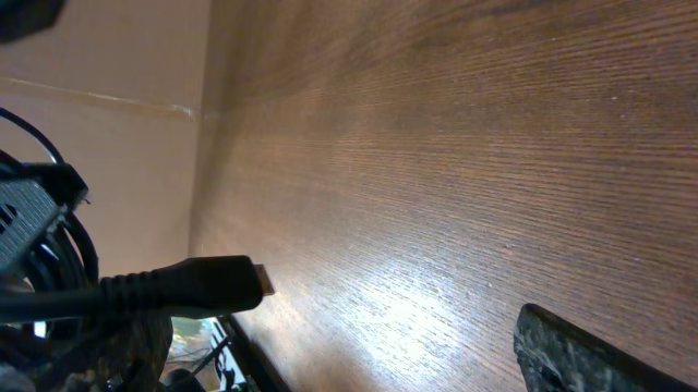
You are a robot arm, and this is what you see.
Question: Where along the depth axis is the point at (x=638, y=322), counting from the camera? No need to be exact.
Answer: 13 cm

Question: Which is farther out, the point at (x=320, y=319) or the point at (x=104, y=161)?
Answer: the point at (x=104, y=161)

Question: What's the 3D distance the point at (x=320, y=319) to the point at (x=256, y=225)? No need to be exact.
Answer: 19 cm

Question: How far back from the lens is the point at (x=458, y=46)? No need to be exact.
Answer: 20 cm

